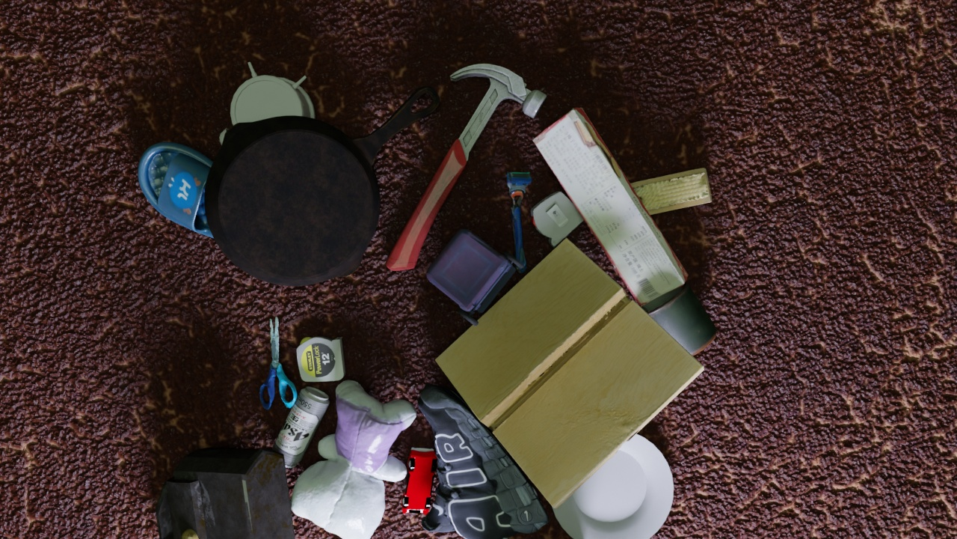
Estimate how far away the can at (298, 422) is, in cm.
95.1
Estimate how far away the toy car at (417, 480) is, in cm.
96.3
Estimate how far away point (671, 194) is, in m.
0.92
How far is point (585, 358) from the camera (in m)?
0.84
